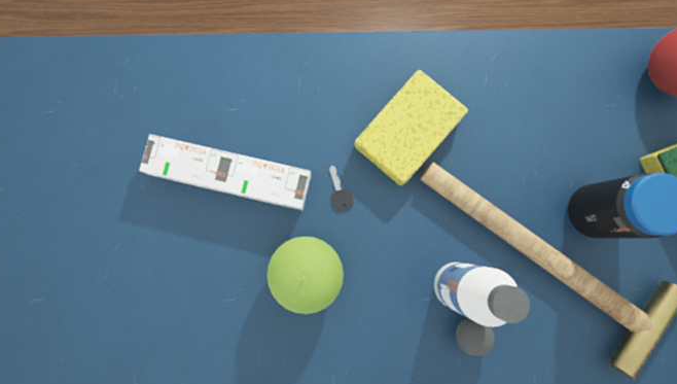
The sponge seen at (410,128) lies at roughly 51.7 cm from the camera.
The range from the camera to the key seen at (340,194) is 53.5 cm.
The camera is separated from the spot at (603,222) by 48.0 cm.
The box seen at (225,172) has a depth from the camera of 49.9 cm.
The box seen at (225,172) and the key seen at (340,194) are 13.4 cm apart.
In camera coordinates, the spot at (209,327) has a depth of 51.6 cm.
